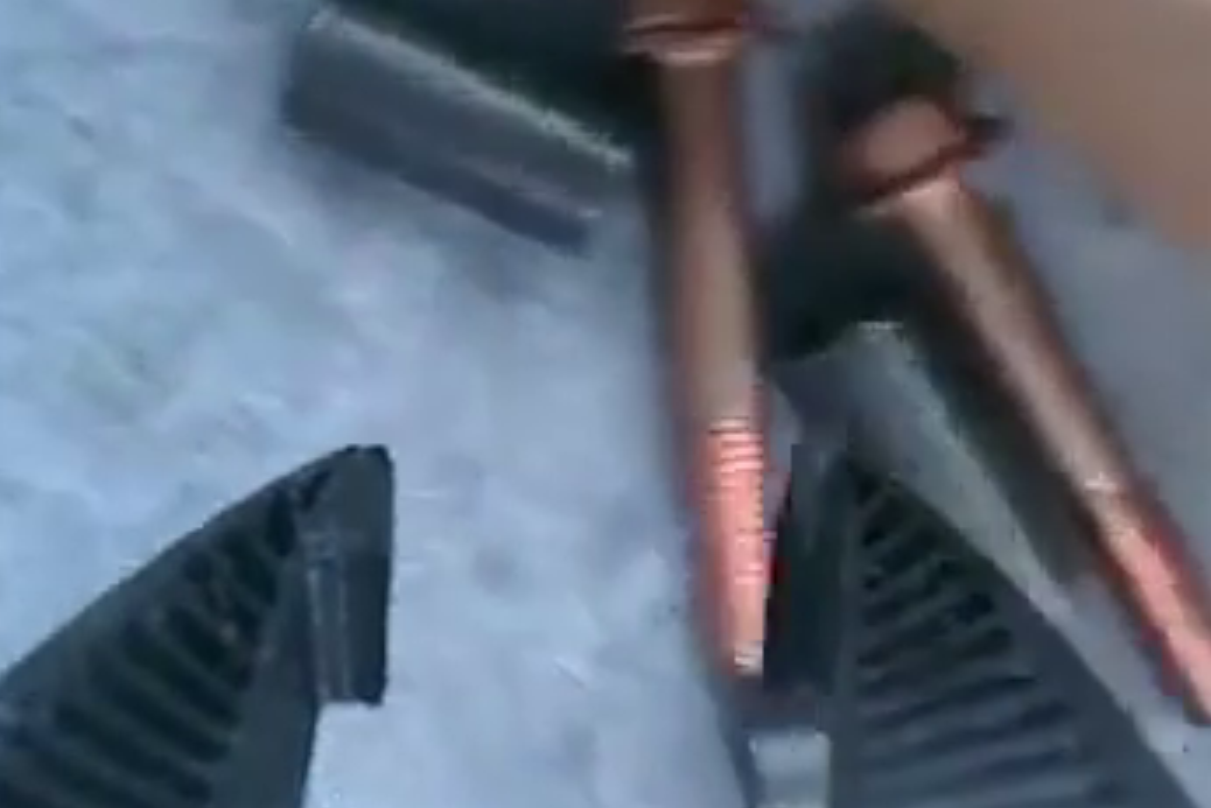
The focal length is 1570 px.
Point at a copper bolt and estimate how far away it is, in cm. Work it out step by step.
Position in the image: (911, 148)
Edge pixels: (890, 107), (1204, 720)
Size in the image = √((1204 - 890)² + (720 - 107)²) = 689 px
True size ≈ 7.3 cm
Distance from the camera = focal length × true size / size in the image = 1570 × 7.3 / 689 = 16.6 cm
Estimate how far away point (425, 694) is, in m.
0.174
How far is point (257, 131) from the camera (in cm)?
17.5
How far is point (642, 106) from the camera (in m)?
0.173
